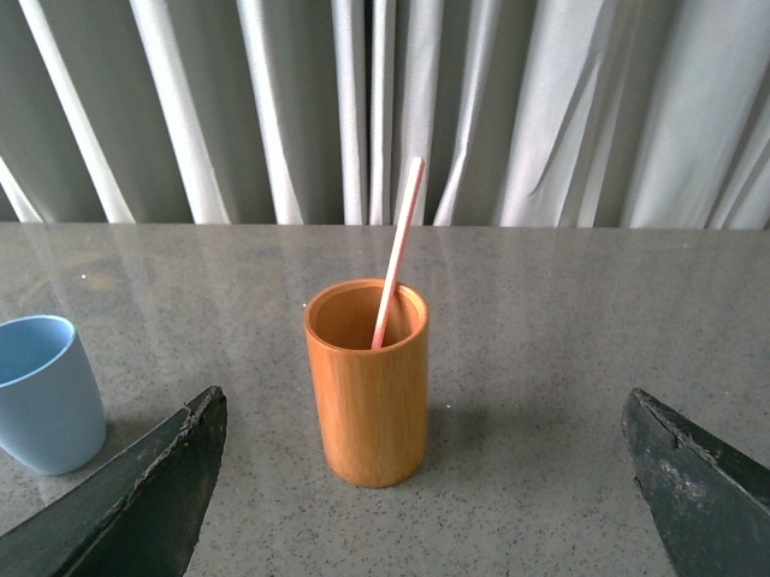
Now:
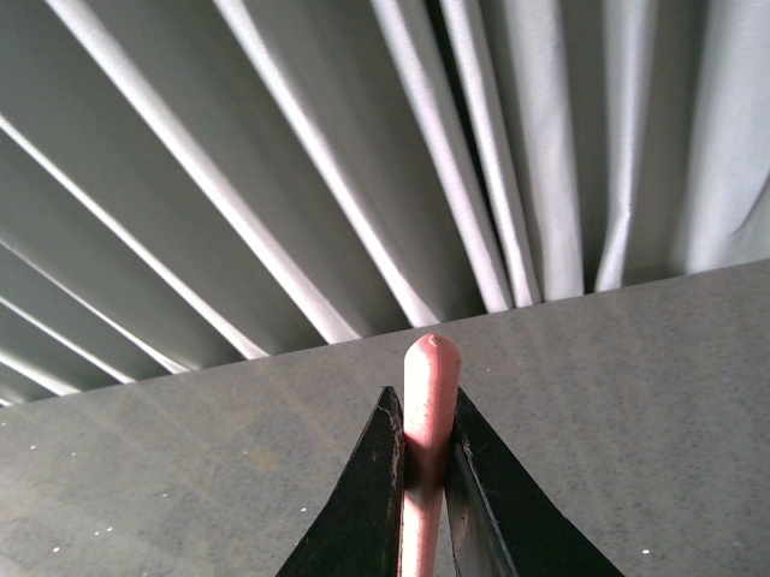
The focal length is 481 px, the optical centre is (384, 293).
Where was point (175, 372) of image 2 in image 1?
[23, 220]
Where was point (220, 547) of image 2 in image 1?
hidden
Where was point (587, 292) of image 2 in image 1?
[426, 224]
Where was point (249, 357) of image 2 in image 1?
[111, 220]
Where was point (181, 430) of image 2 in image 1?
[13, 257]
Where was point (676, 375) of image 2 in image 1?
[472, 271]
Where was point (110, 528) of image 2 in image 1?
out of view
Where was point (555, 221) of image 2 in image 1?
[413, 143]
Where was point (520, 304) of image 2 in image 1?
[372, 222]
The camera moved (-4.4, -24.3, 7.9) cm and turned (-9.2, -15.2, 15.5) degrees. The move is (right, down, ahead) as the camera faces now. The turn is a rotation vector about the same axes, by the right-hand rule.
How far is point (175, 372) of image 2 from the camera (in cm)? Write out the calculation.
Match in image 1: (23, 220)
Lens distortion: small
Corrected for the turn = (23, 220) rotated by (9.2, 15.2, -15.5) degrees = (172, 228)
Parallax in y = 228 - 372 = -144 px
Pixels from centre = 228 - 293 = -65 px
Depth = (focal length * move down - pixels from centre * move ahead) / parallax = (481 * (-24.3) - (-65) * 7.9) / (-144) = (-11688.3 - (-513.5)) / (-144) = -11174.8 / (-144) = 77.6 cm
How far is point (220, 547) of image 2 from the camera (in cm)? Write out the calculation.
Match in image 1: hidden, so can't triangulate
Estimated depth ~ 51.8 cm
